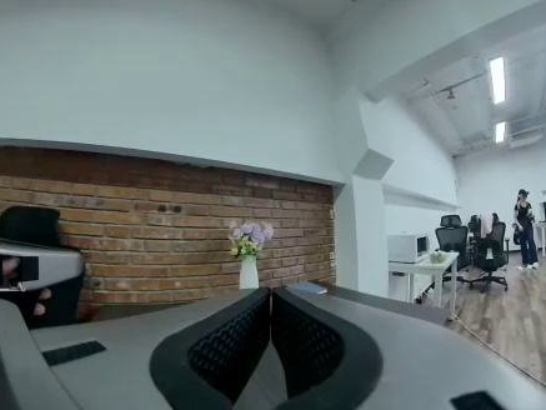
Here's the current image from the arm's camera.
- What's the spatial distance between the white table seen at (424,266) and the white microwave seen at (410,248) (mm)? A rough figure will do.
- 202 mm
